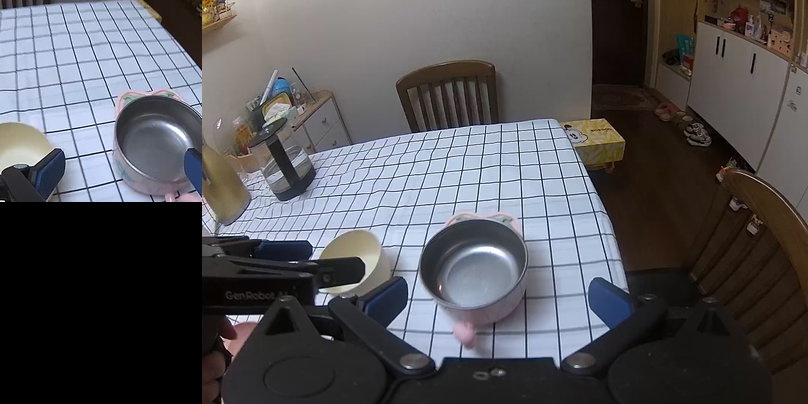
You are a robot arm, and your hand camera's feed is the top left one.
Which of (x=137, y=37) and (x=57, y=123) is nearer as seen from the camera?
(x=57, y=123)

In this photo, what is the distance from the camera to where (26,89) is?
0.414 m

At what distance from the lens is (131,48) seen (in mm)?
515

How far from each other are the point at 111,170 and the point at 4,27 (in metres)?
0.407

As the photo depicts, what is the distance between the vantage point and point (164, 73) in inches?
18.64

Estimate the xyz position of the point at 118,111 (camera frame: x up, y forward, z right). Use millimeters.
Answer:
(-17, 400, 27)

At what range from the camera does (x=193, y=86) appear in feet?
1.499

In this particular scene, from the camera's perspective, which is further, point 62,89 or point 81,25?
point 81,25

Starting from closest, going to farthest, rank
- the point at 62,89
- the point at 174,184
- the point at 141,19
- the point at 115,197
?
the point at 174,184, the point at 115,197, the point at 62,89, the point at 141,19

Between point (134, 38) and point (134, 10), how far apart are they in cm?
13.5

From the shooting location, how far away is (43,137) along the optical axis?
0.962ft

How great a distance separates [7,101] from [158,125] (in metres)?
0.245

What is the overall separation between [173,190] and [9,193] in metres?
0.233

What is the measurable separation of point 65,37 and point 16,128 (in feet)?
0.902

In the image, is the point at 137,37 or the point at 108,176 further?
the point at 137,37

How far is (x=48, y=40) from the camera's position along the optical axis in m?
0.507

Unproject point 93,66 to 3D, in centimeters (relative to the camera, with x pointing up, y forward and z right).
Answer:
(6.5, 46.7, -1.5)

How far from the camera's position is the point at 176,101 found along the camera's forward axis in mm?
328

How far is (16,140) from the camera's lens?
1.040 feet

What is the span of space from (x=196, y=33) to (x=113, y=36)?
1733mm

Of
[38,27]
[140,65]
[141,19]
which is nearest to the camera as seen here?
[140,65]

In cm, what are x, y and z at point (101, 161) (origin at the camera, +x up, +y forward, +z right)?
(-8.4, 34.1, 0.0)

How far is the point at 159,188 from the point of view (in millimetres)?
266
